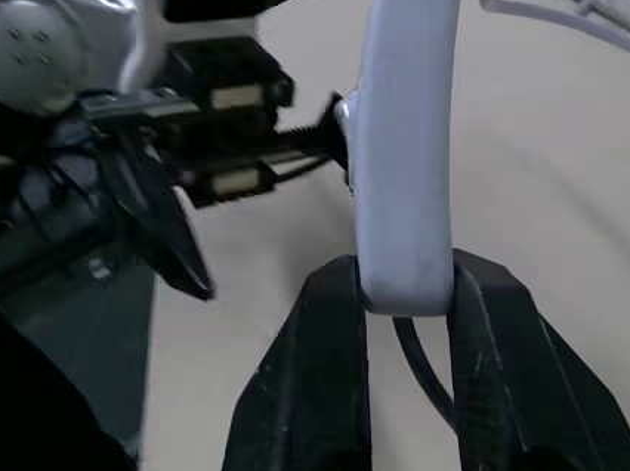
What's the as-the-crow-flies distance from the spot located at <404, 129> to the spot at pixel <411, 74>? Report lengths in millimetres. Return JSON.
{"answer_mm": 9}
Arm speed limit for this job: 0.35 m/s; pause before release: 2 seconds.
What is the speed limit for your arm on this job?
The arm speed limit is 0.35 m/s.
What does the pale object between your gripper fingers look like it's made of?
It looks like it's made of smooth plastic.
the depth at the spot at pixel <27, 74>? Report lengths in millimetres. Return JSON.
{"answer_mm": 269}
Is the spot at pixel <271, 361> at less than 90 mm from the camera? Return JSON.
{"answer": true}
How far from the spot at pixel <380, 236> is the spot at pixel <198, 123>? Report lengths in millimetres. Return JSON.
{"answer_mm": 145}
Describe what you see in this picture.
Two dark gripper fingers hold a smooth, pale, elongated object over a light surface, with another dark mechanical gripper or arm and some cables to the left.
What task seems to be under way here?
Gripping and handling a white object
